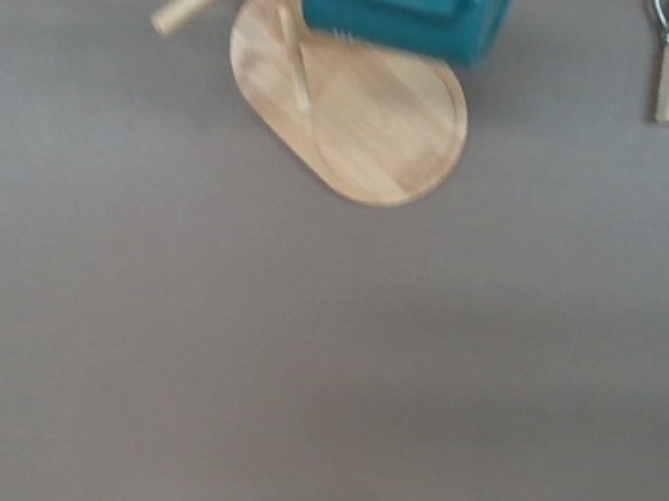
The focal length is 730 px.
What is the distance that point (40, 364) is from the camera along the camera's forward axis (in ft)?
2.05

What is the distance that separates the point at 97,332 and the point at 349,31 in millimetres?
362

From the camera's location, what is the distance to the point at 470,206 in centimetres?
65.4

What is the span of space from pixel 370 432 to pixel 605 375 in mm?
214

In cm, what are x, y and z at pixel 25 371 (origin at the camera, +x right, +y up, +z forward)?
(-27.8, -10.9, 62.3)

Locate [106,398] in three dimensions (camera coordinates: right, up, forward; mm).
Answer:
(-205, -133, 632)

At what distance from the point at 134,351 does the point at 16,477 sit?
0.17 metres

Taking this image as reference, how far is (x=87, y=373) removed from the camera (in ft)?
2.06

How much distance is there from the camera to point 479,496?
673mm

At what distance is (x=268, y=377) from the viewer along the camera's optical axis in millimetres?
646

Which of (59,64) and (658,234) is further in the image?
(658,234)

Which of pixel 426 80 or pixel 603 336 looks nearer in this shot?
pixel 426 80

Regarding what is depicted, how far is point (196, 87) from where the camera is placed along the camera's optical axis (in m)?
0.62

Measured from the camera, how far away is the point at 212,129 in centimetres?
62.7

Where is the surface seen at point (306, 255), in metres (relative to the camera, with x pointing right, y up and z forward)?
(-0.026, -0.005, 0.642)

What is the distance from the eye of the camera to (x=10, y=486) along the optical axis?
62.8cm

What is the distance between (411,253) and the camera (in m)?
0.65

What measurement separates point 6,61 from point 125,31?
0.347ft

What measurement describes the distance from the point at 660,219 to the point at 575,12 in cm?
19.0

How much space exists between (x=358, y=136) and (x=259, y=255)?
5.16 inches
